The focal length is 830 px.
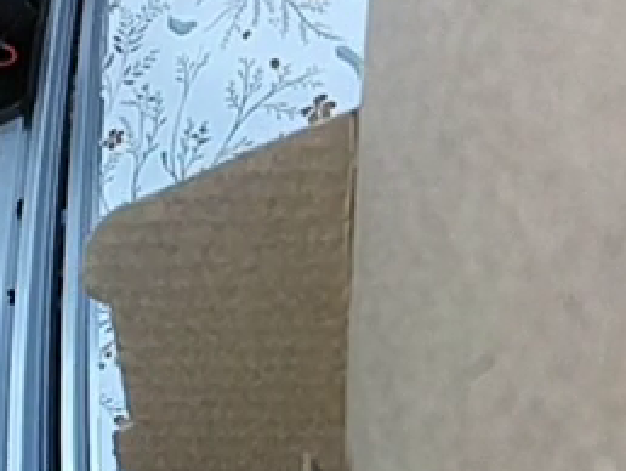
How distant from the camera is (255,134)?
0.445 m

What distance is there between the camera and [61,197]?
47.3 cm

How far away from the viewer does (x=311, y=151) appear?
12.1 cm

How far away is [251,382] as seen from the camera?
0.135 meters

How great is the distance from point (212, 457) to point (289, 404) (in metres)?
0.019

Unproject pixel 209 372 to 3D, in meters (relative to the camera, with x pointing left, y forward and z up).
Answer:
(0.017, 0.135, -0.023)

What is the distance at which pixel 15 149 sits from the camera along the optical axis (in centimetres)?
51.2

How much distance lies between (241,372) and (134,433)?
0.026 metres

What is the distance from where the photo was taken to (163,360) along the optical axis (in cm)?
13.6

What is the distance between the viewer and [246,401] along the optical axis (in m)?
0.136

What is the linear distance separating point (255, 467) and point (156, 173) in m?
0.331

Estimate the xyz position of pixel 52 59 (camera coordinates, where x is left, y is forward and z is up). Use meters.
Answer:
(0.179, 0.547, 0.124)

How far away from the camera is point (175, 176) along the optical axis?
448mm

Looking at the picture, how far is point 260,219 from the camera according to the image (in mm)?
125

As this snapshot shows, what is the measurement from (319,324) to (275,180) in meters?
0.024

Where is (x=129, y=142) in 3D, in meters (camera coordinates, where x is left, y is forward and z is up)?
(0.106, 0.476, 0.056)
